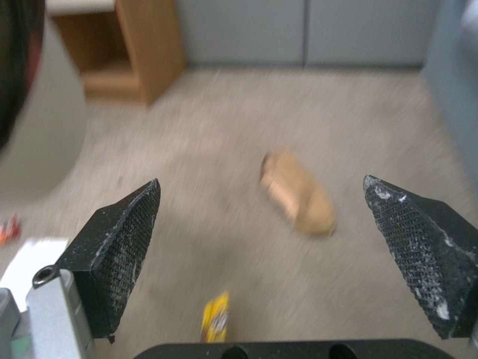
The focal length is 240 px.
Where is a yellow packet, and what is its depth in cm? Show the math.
Location: (214, 314)
Edges: (203, 315), (228, 318)
Span in pixels = √((228 - 203)² + (318 - 315)²) = 25 px
Actual span ≈ 3.1 cm
Distance = focal length × actual span / span in pixels = 240 × 3.1 / 25 = 29.8 cm
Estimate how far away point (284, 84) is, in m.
0.66
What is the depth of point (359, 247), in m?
0.34
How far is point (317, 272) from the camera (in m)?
0.33
